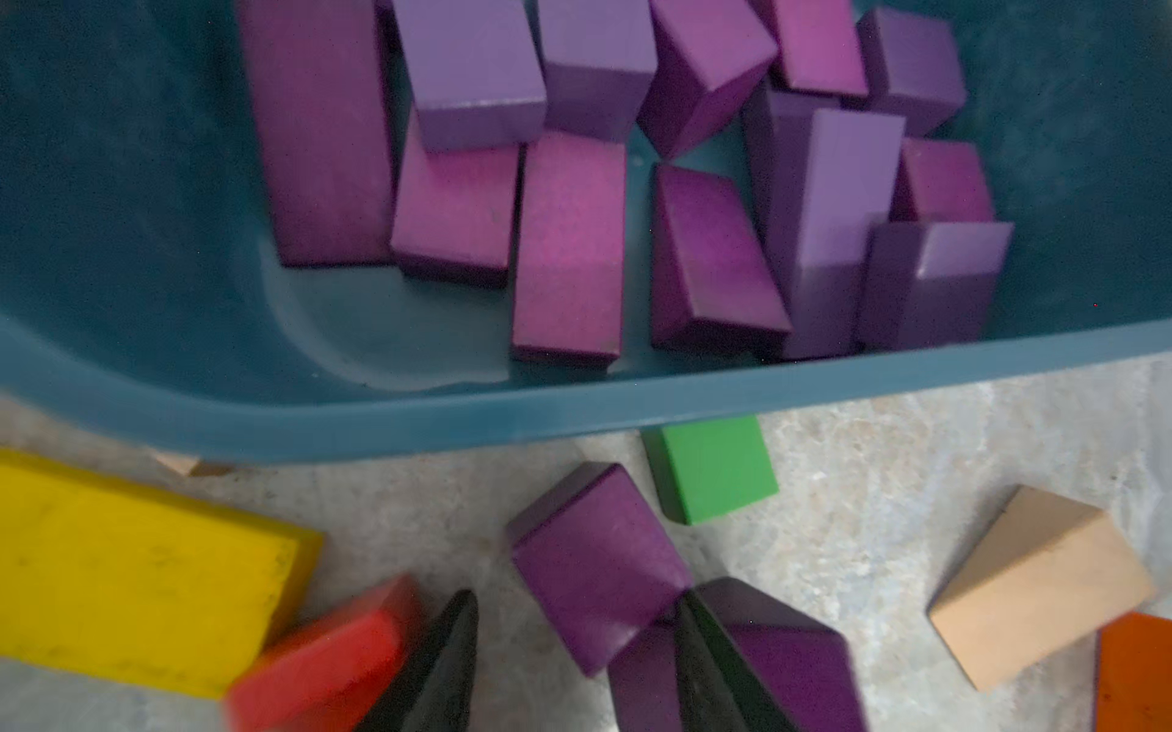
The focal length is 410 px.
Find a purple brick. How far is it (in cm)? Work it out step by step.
Position in the image: (600, 565)
Edge pixels: (538, 602), (659, 523)
Size in pixels = √((659 - 538)² + (602 - 523)²) = 145 px
True size ≈ 3.0 cm
Distance = focal length × true size / size in pixels = 410 × 3.0 / 145 = 8.5 cm
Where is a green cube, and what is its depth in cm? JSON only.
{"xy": [710, 459], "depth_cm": 10.8}
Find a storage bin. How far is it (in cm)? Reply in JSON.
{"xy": [185, 346], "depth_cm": 6.7}
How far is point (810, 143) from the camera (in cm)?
10.4
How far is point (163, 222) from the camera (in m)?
0.08
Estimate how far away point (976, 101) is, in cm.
13.4
